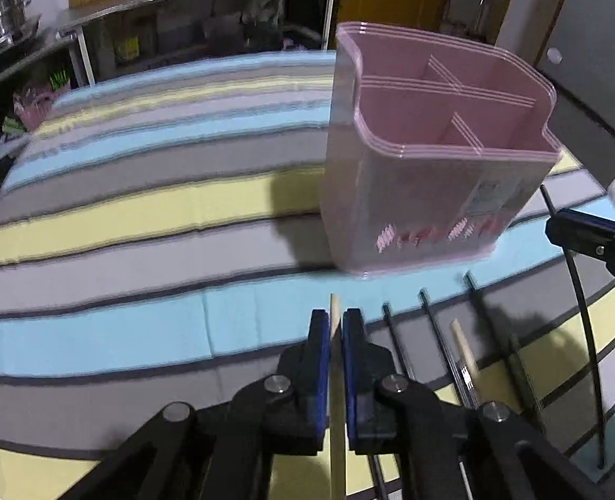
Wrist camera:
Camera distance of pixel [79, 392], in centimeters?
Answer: 16 centimeters
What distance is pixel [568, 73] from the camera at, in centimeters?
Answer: 73 centimeters
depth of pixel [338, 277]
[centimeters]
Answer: 23 centimeters
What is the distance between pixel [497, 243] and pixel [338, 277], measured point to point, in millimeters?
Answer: 148 millimeters
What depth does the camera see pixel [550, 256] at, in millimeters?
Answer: 244 millimeters
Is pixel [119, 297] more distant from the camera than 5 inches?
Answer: yes
